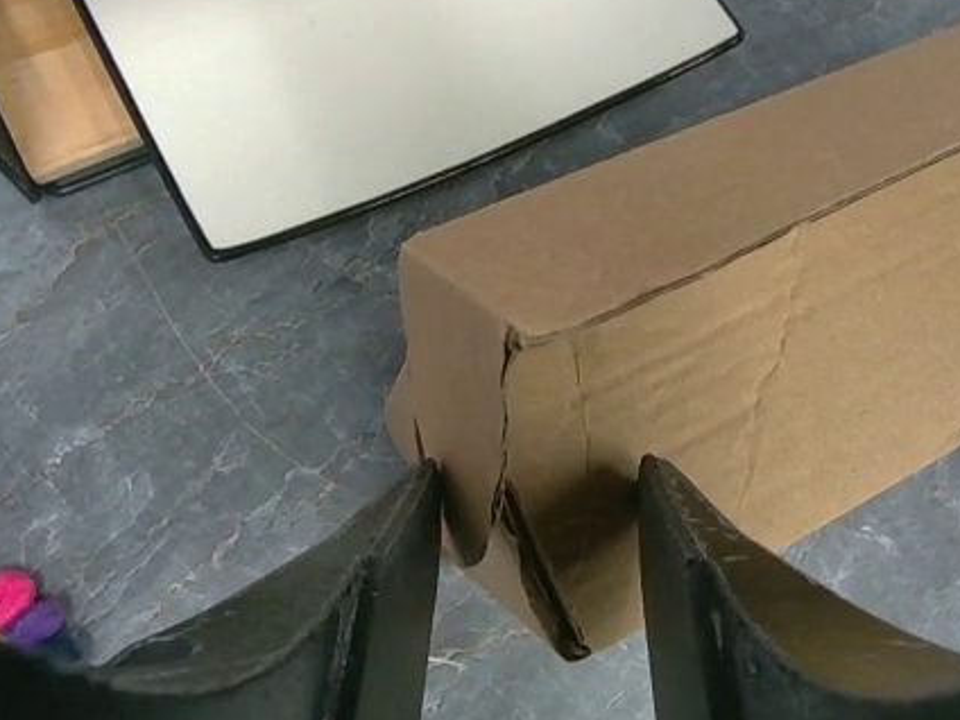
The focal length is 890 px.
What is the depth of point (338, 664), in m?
0.079
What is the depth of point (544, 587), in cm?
15.5
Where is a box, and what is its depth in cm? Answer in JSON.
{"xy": [791, 297], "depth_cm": 15.6}
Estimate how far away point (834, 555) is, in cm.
34.9
